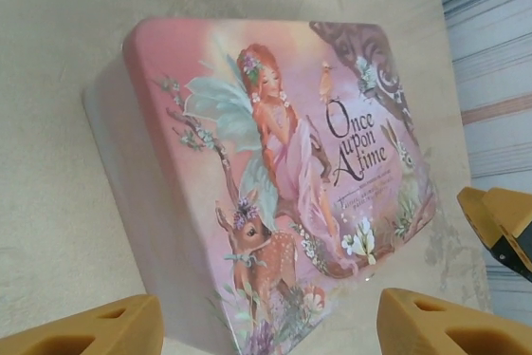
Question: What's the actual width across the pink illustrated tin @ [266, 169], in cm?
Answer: 17.5 cm

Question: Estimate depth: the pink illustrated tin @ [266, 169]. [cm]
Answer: 20.3 cm

